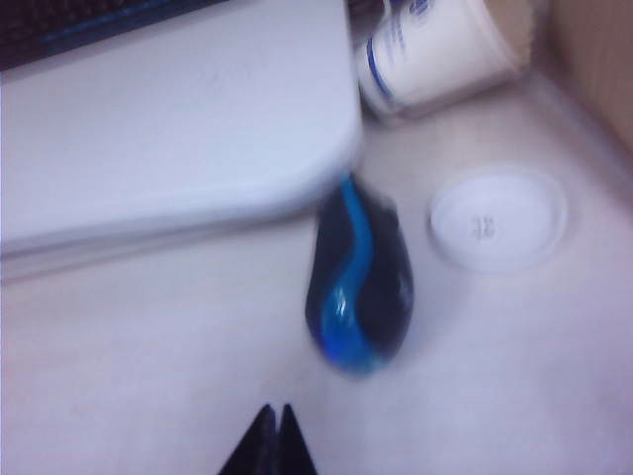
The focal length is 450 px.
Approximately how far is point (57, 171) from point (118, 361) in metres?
0.148

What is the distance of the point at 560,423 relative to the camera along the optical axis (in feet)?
0.573

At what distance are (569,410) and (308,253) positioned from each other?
0.151 metres

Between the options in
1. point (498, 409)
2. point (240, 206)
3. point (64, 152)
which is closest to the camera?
point (498, 409)

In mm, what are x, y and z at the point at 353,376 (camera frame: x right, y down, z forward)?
(15, 66, 211)

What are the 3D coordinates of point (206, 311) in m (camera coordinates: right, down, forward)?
(-0.068, 0.044, 0.264)

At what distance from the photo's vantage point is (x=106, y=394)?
24.7 centimetres

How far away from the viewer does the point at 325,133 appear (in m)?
0.250

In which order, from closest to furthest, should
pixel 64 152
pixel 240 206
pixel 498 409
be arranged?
pixel 498 409 < pixel 240 206 < pixel 64 152

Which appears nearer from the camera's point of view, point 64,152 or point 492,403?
point 492,403

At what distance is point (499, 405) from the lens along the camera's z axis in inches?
7.29

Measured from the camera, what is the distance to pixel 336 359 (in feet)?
0.615

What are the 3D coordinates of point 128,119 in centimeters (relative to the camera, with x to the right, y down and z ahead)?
(-14.4, -8.7, 33.5)

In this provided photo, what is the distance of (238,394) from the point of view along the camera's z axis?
22.3 cm

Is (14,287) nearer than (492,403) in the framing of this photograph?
No

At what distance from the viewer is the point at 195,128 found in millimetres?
296

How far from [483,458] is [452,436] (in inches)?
0.52

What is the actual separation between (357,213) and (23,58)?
47.5 centimetres

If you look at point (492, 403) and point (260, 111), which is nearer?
point (492, 403)

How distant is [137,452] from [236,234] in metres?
0.137

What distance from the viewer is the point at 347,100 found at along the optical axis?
0.869 feet

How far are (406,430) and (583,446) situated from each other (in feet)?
0.214

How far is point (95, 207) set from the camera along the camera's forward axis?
0.270 metres
